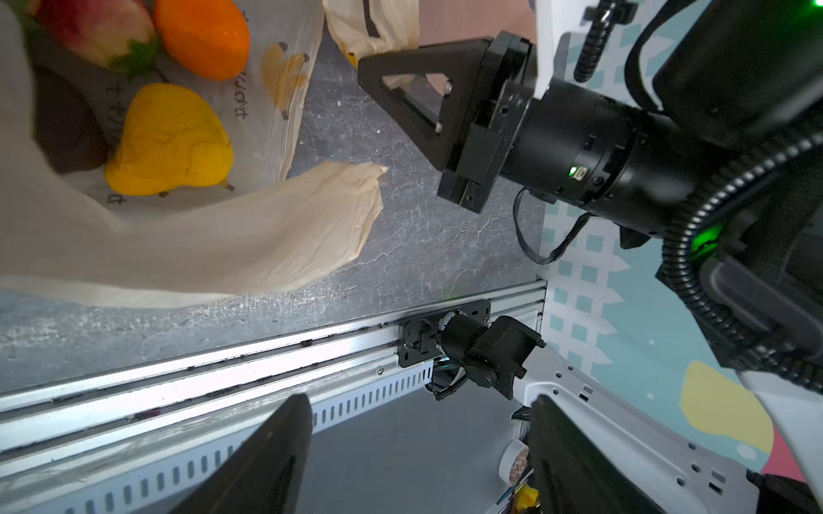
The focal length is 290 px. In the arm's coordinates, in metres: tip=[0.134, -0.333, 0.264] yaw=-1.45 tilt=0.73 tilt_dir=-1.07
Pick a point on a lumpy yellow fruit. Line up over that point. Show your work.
Lumpy yellow fruit: pixel (175, 145)
Going straight down, the gripper lands at: (252, 260)
Error right in the picture ≈ -0.046 m
Error up in the picture ≈ 0.094 m
Picture right, in the arm's axes = (cos(yaw), sin(yaw)) = (cos(-1.45), sin(-1.45)) = (0.121, -0.993)
Picture up, in the arm's axes = (-sin(yaw), cos(yaw)) = (0.993, 0.121)
Move = error right × picture right + error up × picture up = -0.046 × (0.121, -0.993) + 0.094 × (0.993, 0.121) = (0.088, 0.057) m
Goal = tip + move = (0.134, -0.333) + (0.088, 0.057) = (0.222, -0.276) m
Length of the move = √(0.088² + 0.057²) = 0.105 m
Lined up already (within 0.02 m)? 0.105 ≥ 0.02, so no
